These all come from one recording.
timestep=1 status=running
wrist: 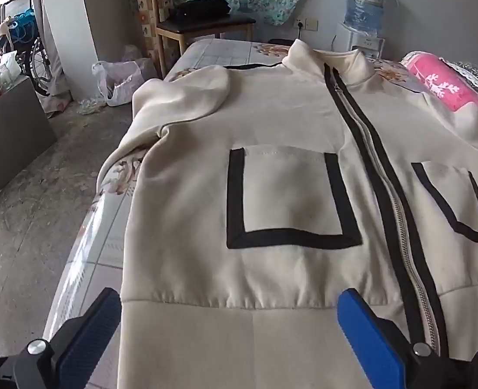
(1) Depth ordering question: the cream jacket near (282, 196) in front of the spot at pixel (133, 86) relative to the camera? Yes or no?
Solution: yes
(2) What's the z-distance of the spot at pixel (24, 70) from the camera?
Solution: 1207 mm
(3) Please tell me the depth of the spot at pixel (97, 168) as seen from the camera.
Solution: 981 mm
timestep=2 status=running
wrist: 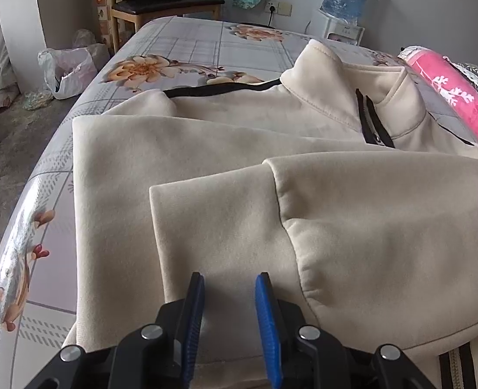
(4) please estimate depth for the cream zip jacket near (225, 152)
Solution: 176 mm
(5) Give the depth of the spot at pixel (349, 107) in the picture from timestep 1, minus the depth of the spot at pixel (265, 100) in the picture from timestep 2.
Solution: 89 mm
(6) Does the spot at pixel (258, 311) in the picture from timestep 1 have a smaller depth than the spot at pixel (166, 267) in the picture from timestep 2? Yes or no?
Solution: no
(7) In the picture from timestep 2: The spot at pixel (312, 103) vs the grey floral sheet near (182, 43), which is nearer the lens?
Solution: the spot at pixel (312, 103)
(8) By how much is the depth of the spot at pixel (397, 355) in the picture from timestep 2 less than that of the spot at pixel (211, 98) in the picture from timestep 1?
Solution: 254 mm
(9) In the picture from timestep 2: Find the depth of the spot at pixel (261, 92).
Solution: 243 mm
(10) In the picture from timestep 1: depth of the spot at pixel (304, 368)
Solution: 131 mm
